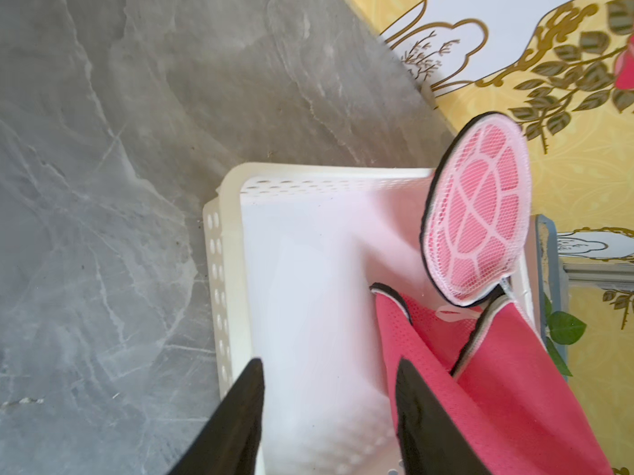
- Tell me the sideways distance I'd have to cover to line up with the basket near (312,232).
- left 1.1 cm
- Along the viewing direction, how far away is the basket?
- around 26.8 cm
